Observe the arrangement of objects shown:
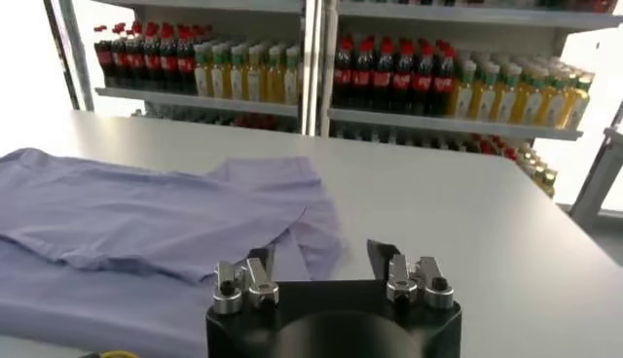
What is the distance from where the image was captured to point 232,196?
0.47 meters

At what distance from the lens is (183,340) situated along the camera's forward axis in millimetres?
264

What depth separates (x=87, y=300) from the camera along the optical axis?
0.30 meters

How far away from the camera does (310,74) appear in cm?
105.1

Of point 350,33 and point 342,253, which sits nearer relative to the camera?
point 342,253

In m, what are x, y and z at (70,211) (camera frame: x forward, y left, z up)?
(0.410, 0.314, -0.036)

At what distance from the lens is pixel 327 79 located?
1134 millimetres

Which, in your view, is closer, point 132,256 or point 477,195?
point 132,256

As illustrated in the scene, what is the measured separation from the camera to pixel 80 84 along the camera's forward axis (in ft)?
6.53

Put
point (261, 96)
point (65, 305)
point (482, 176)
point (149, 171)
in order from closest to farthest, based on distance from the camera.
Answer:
point (65, 305), point (149, 171), point (482, 176), point (261, 96)

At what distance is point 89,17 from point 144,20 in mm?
607

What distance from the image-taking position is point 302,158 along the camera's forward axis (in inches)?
23.60

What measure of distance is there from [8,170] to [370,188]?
0.57 m

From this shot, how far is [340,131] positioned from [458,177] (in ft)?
2.81

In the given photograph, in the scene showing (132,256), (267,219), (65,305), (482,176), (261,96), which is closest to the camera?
(65,305)

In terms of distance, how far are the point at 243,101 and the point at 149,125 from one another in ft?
1.79

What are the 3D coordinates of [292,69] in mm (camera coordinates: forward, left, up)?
(1175, 83, 413)

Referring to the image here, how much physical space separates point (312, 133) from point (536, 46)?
99.2 centimetres

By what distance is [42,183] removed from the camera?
0.47 m

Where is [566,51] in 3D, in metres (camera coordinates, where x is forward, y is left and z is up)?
(1.274, -0.998, 0.525)

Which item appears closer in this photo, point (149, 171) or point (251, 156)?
point (149, 171)

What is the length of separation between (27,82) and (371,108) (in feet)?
7.68

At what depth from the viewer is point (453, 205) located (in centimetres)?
48.5
